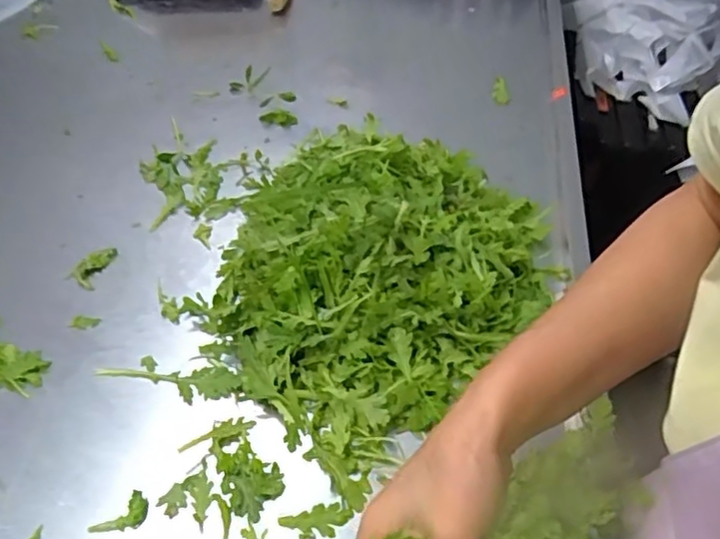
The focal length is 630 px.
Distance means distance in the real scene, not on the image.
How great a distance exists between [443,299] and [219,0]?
690mm

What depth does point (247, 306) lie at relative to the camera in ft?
1.717

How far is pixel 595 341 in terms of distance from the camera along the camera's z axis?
1.167 feet

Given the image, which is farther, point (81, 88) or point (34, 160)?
point (81, 88)

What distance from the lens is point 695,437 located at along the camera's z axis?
279 mm

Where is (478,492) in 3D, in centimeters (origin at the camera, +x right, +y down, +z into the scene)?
(5.8, 11.1, 30.7)

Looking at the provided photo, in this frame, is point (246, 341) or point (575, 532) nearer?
point (575, 532)

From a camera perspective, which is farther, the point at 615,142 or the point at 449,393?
the point at 615,142

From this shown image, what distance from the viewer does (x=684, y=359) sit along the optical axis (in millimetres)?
292

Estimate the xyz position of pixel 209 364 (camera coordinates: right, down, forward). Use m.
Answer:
(-0.126, 0.080, 0.514)

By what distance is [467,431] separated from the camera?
1.070ft

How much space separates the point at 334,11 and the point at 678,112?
2.176ft

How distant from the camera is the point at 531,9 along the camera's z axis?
1.117 m

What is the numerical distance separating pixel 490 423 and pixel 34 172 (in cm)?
58.2

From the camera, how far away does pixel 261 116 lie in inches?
29.88

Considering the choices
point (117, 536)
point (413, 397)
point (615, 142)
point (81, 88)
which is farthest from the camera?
point (615, 142)

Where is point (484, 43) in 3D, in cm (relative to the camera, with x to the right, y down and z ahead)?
(21.2, -38.4, 111.7)

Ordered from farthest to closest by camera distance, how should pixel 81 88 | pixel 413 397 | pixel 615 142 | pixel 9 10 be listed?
pixel 615 142
pixel 9 10
pixel 81 88
pixel 413 397

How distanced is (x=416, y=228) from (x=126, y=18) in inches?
25.70

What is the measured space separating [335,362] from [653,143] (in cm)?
88.1

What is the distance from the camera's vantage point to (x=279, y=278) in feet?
1.695

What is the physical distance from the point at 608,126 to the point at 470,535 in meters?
1.044

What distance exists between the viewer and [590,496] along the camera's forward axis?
0.330 m
